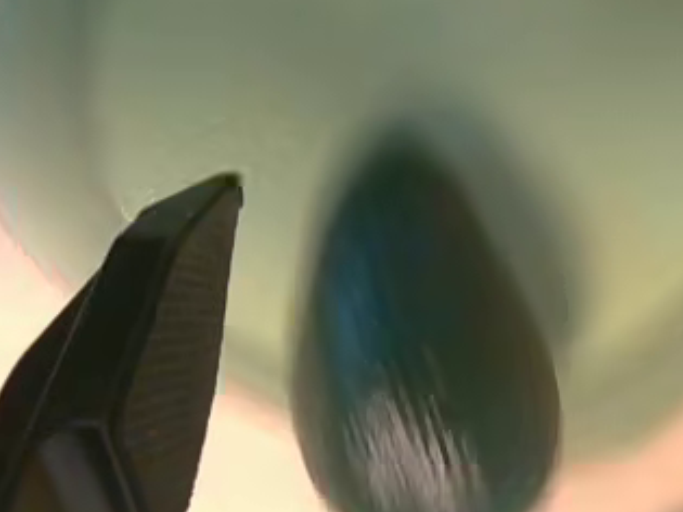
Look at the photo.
Input: Who's farther from the camera here, the spot at (228, 510) or the spot at (586, 135)?
Output: The spot at (228, 510).
Input: From where this photo was taken, how far away is the spot at (222, 7) (centimeters)?
Output: 19.5 cm.
Input: Let me know the depth of the spot at (445, 487). (Unit: centimeters)
Output: 19.3 cm.
Input: Determine whether the spot at (59, 196) is located at a distance greater than 10 cm from the camera. True or false?
Output: True.
Input: Between the spot at (250, 489) and the spot at (458, 454), which is further from where the shot was taken?
Output: The spot at (250, 489).
